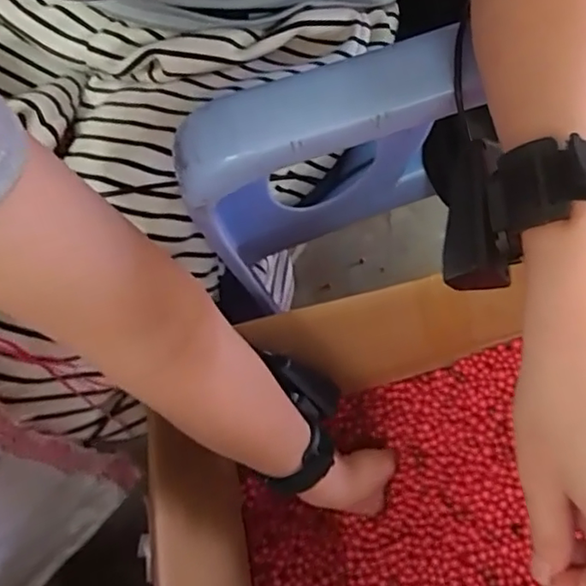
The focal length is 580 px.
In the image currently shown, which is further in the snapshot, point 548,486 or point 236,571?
point 236,571

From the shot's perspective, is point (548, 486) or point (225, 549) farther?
point (225, 549)

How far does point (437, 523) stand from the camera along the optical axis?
19.10 inches

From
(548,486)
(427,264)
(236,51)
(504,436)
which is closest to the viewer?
(548,486)

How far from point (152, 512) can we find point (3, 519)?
9.8 cm

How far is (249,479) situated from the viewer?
546 millimetres

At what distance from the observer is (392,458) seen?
0.500 meters

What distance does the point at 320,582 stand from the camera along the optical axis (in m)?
0.513

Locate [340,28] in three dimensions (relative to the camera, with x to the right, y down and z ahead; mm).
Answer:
(37, -187, 392)

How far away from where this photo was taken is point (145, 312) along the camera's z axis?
0.296 m

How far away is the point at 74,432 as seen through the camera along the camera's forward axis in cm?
43.4

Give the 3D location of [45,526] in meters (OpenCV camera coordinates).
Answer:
(-0.158, 0.158, 0.472)

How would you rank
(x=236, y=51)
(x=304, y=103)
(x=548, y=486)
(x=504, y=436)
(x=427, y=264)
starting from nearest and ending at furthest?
1. (x=548, y=486)
2. (x=304, y=103)
3. (x=236, y=51)
4. (x=504, y=436)
5. (x=427, y=264)

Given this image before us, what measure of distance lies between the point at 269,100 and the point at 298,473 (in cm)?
24.7

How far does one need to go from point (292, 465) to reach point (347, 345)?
0.098 meters

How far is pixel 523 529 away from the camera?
1.458 ft

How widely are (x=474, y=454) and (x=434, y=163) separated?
249 millimetres

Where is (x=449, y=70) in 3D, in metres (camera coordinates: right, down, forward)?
(0.081, -0.114, 0.273)

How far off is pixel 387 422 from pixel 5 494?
0.901ft

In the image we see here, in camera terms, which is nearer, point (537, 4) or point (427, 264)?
point (537, 4)

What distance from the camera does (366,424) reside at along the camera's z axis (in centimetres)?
53.2

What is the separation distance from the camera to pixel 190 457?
46.2 cm

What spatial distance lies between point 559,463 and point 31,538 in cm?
38.8
